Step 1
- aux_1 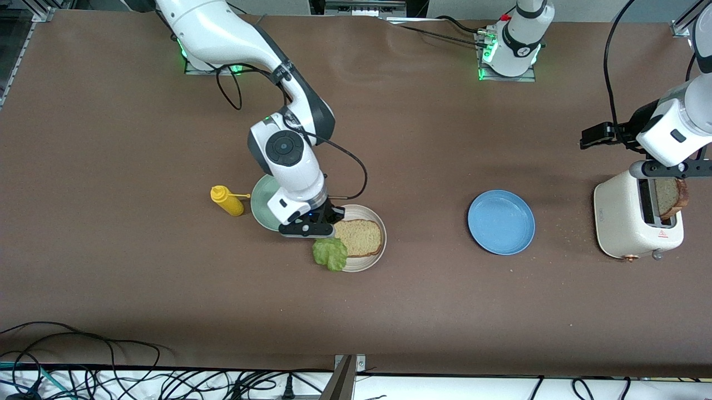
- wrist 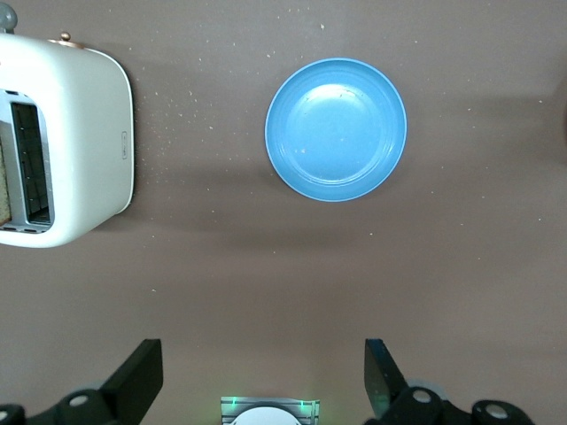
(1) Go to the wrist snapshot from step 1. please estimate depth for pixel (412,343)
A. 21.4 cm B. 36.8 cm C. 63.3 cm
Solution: C.
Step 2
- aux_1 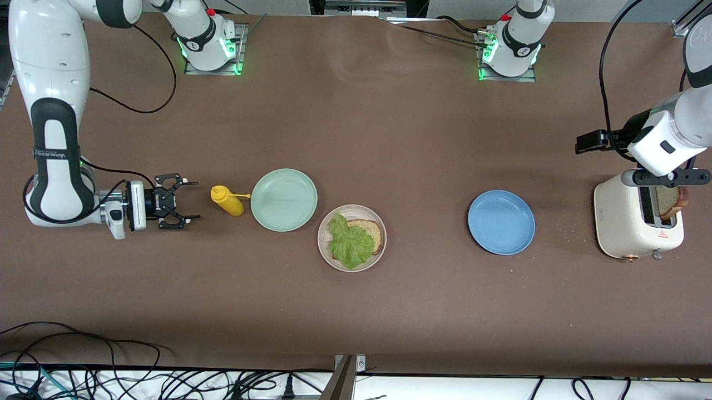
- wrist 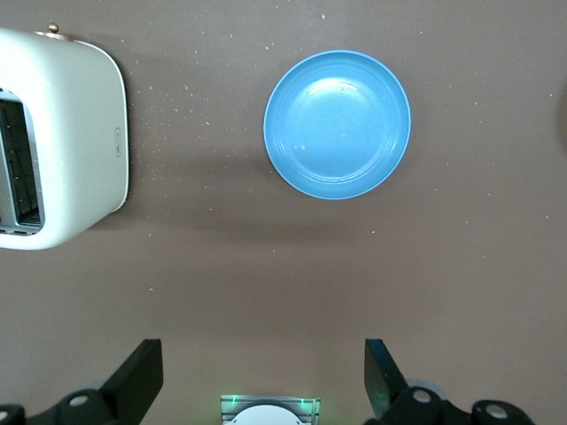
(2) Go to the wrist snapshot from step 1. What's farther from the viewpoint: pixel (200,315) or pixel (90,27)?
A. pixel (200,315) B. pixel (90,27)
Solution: A.
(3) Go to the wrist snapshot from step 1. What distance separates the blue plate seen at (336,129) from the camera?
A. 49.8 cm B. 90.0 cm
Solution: A.
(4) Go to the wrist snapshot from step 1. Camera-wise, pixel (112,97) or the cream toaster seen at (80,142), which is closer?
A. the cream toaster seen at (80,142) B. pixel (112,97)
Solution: A.
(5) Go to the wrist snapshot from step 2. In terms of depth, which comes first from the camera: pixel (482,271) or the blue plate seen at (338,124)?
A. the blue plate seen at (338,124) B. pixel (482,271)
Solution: A.
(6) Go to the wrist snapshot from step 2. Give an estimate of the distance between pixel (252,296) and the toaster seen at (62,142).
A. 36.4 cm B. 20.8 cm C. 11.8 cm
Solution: A.
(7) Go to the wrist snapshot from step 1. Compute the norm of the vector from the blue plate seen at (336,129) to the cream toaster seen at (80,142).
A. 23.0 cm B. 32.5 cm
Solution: B.
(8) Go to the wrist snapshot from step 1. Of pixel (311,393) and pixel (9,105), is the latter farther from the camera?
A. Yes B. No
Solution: B.
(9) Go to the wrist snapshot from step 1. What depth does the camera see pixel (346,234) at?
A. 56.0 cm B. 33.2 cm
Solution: A.
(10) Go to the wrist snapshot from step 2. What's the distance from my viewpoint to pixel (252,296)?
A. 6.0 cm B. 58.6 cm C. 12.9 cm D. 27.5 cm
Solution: B.
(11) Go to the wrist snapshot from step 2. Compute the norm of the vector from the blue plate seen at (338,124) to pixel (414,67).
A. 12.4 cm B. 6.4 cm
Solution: A.
